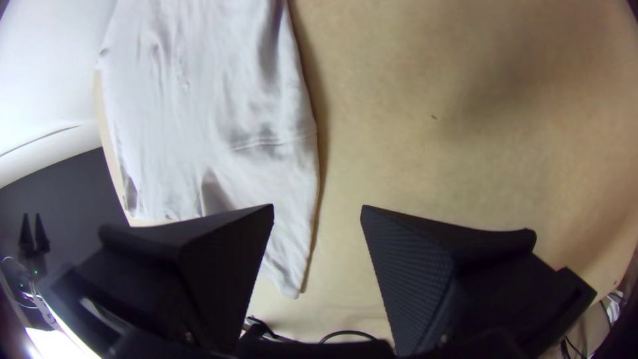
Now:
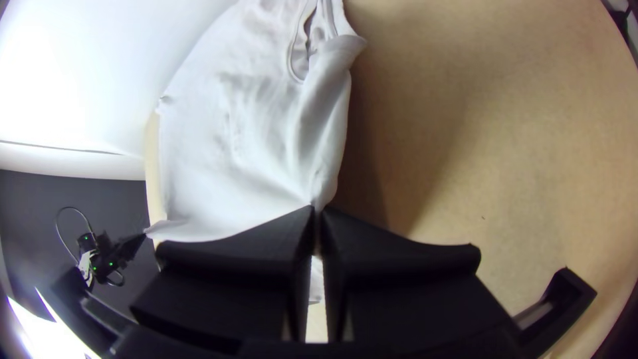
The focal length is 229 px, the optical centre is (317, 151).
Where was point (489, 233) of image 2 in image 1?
[445, 139]
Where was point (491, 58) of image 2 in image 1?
out of view
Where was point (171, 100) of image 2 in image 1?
[107, 51]
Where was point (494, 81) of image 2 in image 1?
out of view
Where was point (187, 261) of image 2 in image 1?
on the gripper
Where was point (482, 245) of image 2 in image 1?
[437, 156]
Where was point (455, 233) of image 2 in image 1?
[396, 137]
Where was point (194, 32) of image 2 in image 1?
out of view
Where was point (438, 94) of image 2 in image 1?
out of view
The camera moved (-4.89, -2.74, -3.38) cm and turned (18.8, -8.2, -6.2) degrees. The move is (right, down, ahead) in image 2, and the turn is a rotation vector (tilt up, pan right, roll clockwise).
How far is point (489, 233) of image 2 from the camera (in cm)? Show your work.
In image 1: (445, 139)
Lens distortion: too large to triangulate
Depth by eye ≈ 14.1 cm
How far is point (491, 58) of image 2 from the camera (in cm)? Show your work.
In image 1: out of view, so can't triangulate
Depth by eye ≈ 14.7 cm
